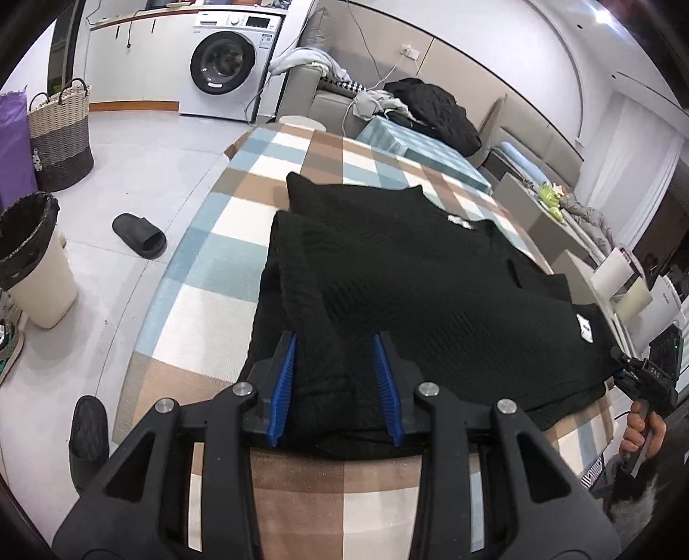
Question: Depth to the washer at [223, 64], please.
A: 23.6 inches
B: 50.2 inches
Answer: B

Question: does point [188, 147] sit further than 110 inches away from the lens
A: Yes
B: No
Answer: B

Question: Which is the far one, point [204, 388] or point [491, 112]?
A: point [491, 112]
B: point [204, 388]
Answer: A

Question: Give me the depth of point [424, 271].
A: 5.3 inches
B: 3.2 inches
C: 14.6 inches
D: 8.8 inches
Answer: D

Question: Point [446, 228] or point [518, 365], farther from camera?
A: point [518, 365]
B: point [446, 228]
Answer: B

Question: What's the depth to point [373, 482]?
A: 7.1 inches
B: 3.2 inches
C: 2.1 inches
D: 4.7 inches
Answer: D

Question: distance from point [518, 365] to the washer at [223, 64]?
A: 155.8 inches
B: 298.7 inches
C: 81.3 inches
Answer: C

